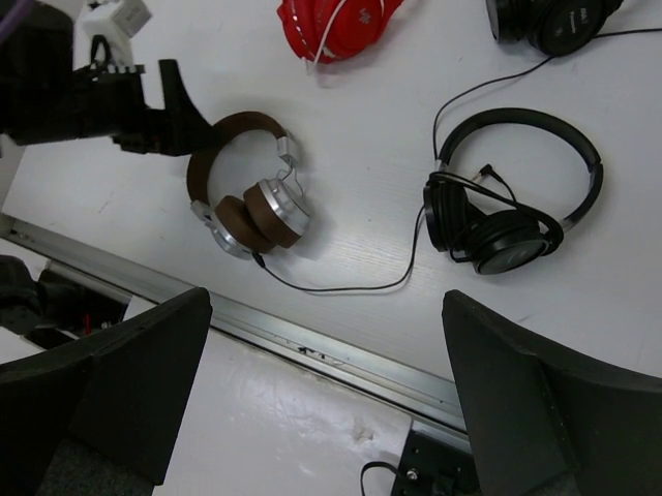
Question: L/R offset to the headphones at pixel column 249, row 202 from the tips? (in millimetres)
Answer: The side-to-side move that centers the gripper on the headphones at pixel column 249, row 202 is 93 millimetres to the left.

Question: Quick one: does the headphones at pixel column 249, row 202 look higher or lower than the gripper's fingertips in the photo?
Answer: The headphones at pixel column 249, row 202 is higher in the photo.

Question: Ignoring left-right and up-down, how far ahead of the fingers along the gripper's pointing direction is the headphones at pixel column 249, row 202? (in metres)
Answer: Projected onto the approach axis, the distance from the fingertips to the headphones at pixel column 249, row 202 comes to 0.235 metres.

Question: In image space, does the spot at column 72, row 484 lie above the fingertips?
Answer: No.

